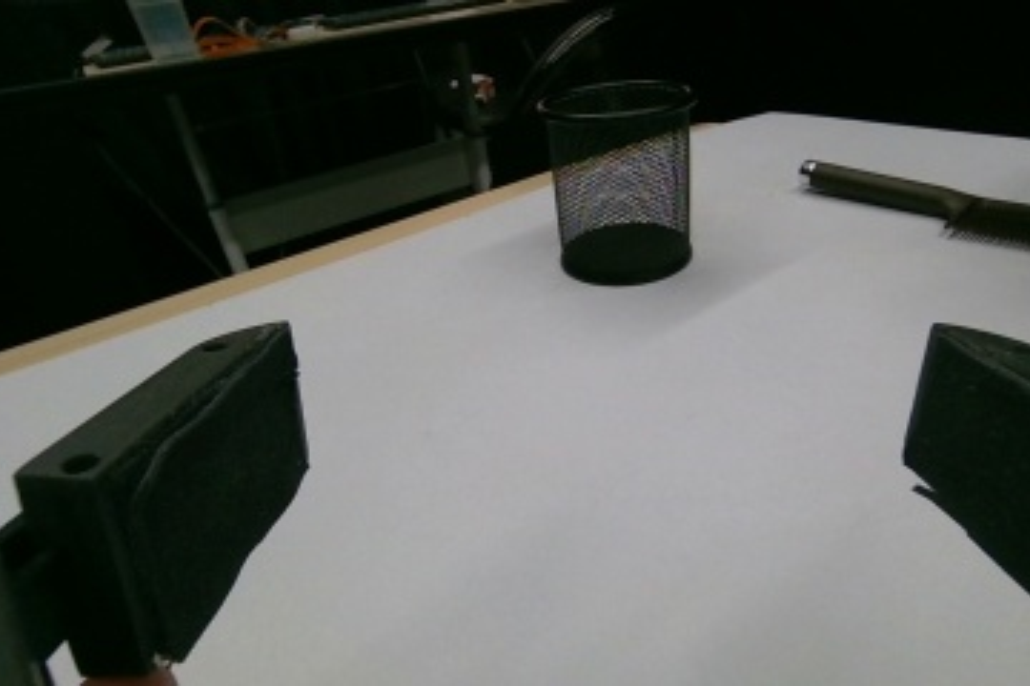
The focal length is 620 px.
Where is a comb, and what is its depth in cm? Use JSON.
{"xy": [999, 218], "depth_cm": 37.0}
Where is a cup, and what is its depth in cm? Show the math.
Pixel: (619, 178)
Endpoints: (618, 81), (618, 284)
Span in the image = 284 − 81 = 203 px
True span ≈ 12.1 cm
Depth = focal length × true span ÷ span in the image = 620 × 12.1 ÷ 203 = 37.0 cm
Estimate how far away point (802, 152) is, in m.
0.555
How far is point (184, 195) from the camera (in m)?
1.637
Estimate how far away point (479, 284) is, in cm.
39.3
